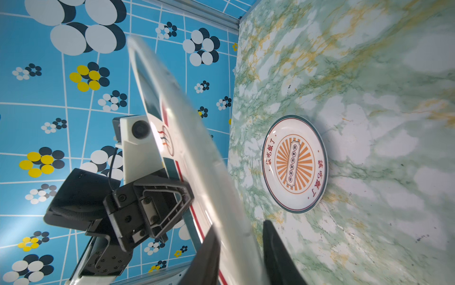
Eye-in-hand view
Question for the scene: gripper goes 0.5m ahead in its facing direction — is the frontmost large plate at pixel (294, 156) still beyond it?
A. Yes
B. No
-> B.
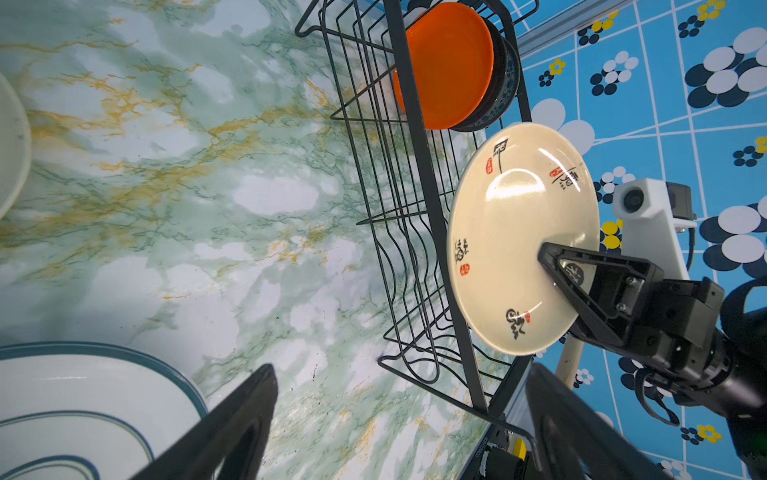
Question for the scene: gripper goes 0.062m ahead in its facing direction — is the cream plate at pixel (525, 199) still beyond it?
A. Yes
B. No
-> A.
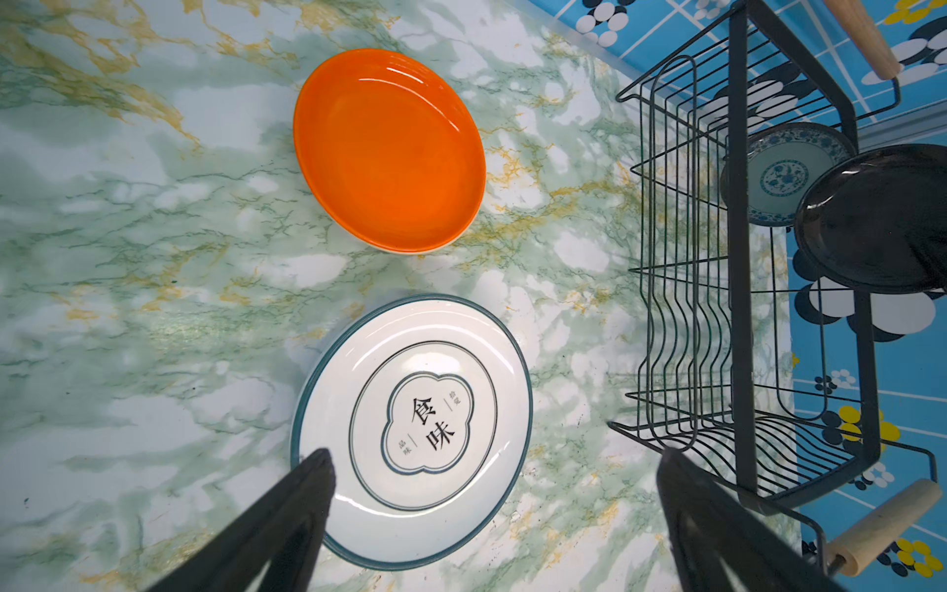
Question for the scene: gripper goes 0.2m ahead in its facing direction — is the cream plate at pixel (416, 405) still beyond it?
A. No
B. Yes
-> A.
